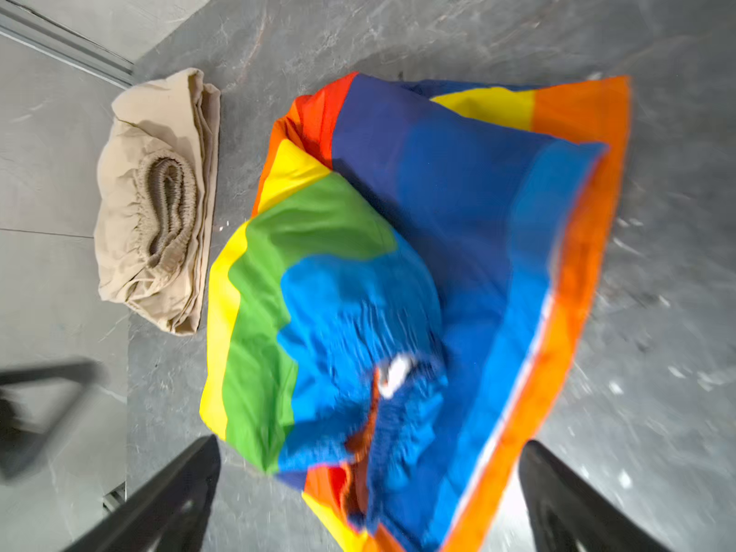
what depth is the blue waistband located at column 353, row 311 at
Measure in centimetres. 15.3cm.
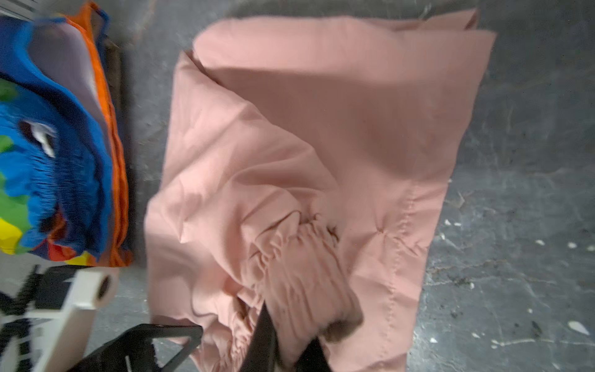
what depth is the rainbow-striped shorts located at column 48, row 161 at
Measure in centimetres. 24.0cm.
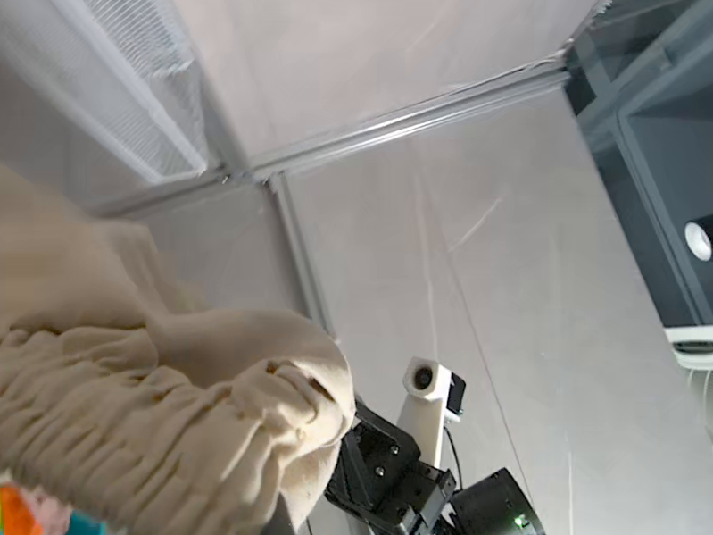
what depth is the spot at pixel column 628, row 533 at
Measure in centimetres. 93.9cm.
